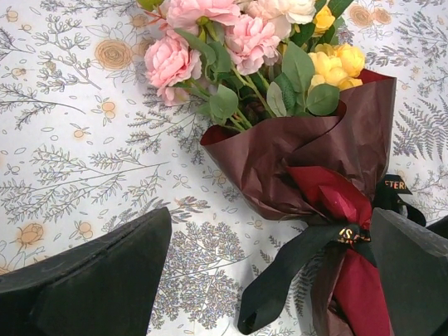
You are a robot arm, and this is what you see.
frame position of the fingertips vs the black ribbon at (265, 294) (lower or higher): Higher.
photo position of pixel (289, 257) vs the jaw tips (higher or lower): Lower.
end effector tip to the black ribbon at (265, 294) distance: 222mm.
